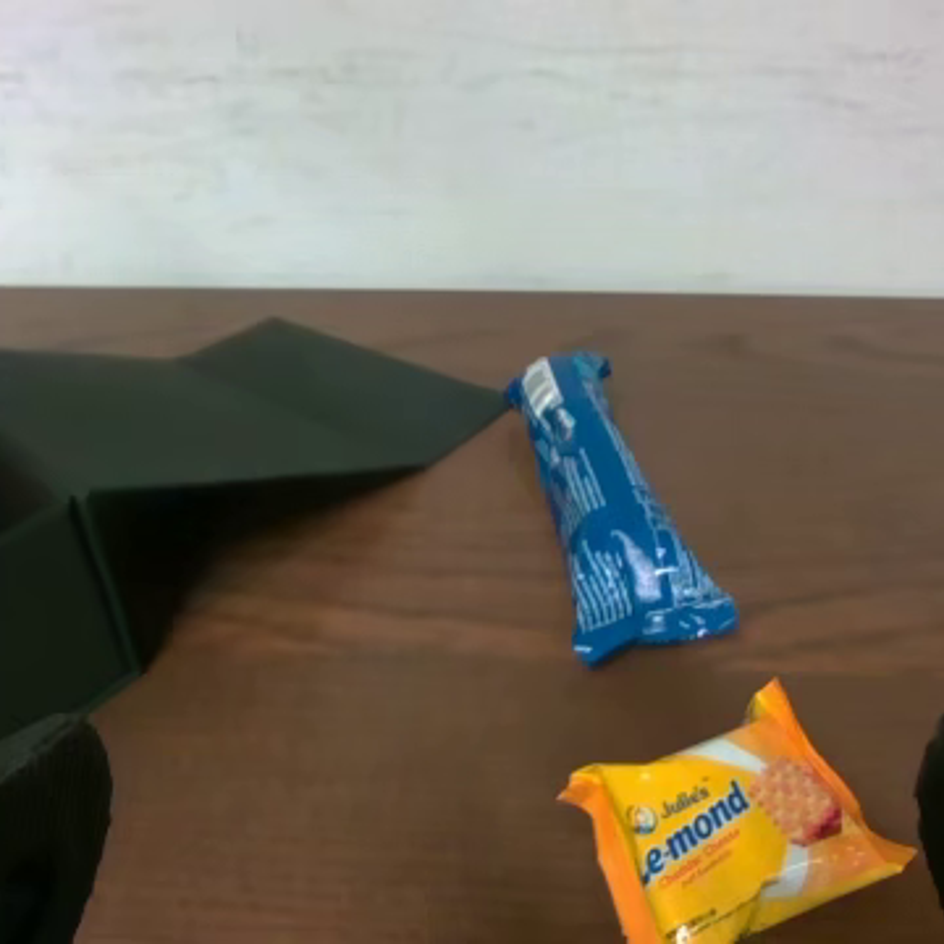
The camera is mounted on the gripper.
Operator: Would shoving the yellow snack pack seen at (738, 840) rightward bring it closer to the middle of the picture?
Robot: no
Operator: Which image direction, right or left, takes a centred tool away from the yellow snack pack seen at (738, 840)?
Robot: left
